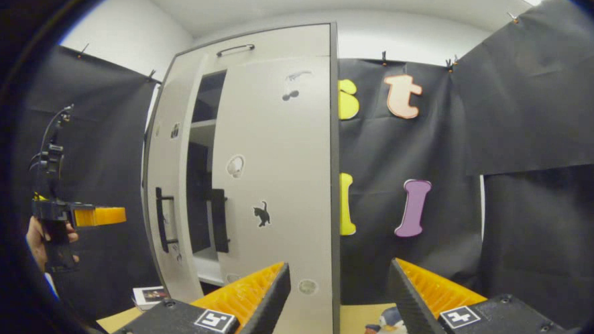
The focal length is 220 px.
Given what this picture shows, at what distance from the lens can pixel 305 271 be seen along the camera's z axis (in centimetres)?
37.3

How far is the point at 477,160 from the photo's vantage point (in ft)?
2.137

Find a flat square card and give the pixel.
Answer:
(151, 296)

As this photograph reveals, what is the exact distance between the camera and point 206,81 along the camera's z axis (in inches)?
21.30

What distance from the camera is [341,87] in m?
0.934

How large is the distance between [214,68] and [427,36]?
1.297 m

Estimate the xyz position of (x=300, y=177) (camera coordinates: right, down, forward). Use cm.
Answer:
(0.5, 2.2, 39.4)

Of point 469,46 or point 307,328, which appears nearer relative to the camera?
point 307,328

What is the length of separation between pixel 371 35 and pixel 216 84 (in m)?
1.008

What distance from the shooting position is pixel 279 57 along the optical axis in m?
0.457

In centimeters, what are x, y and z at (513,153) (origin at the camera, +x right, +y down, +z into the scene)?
(72.2, -7.1, 44.0)

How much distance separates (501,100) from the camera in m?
0.475

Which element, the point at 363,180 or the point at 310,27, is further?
the point at 363,180

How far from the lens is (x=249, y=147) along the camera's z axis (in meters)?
0.424

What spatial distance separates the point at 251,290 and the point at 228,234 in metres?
0.341

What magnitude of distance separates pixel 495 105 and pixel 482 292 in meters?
0.947

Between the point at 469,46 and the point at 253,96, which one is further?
the point at 469,46

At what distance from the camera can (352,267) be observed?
33.20 inches
